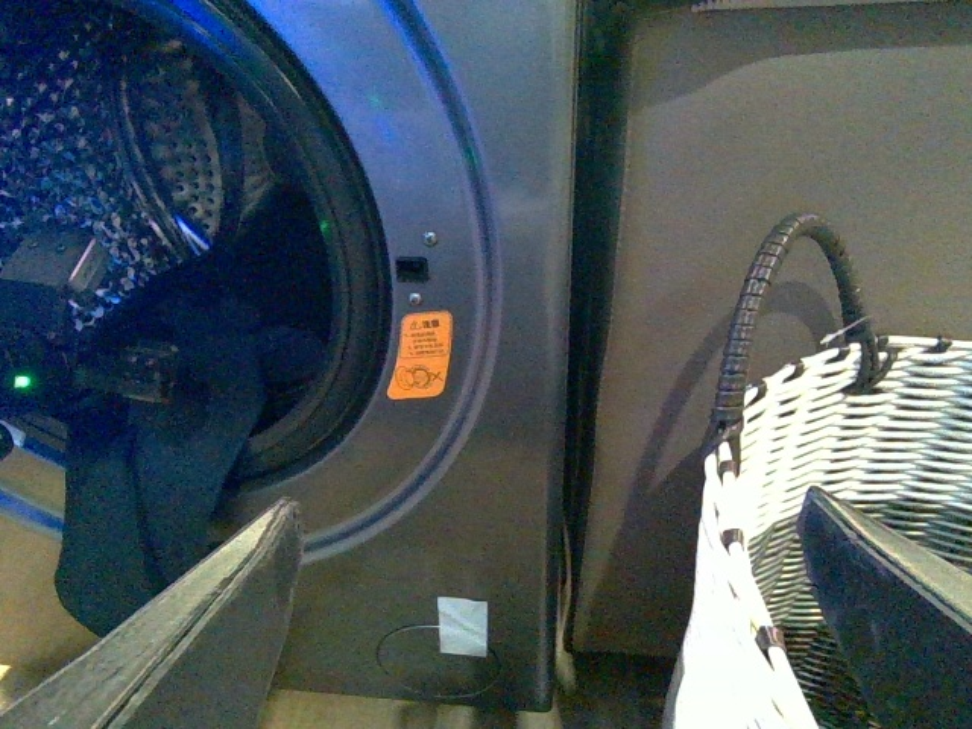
(1) If the image were rotated by two quarter turns, would the woven white-and-black basket located at (825, 442) sit on the left or right? Return JSON.
Solution: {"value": "left"}
(2) Laying a cloth over one half of the frame, right or left, which half leaves the grey panel located at (716, 183) covered? Return JSON.
Solution: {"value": "right"}
(3) If the image is rotated 180 degrees, which side of the grey panel located at (716, 183) does the orange sticker located at (421, 356) end up on: left or right? Return JSON.
Solution: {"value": "right"}
